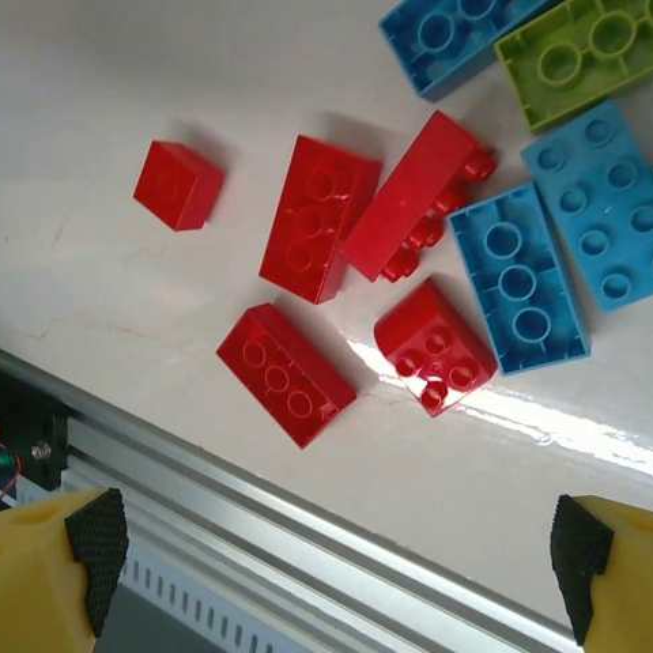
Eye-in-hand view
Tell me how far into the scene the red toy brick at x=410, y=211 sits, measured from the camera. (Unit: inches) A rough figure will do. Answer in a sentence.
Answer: Seen from the camera, the red toy brick at x=410, y=211 lies at a depth of 8 in.
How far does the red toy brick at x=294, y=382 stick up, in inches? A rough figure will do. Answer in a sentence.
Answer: The red toy brick at x=294, y=382 rises 1 in from the work surface.
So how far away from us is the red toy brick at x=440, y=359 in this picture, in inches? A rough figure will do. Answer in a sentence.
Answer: The depth at the red toy brick at x=440, y=359 is 8 in.
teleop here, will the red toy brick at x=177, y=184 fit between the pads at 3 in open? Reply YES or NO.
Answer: YES
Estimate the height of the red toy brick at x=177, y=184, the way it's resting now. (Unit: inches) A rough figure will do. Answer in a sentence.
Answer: The red toy brick at x=177, y=184 stands 1 in high.
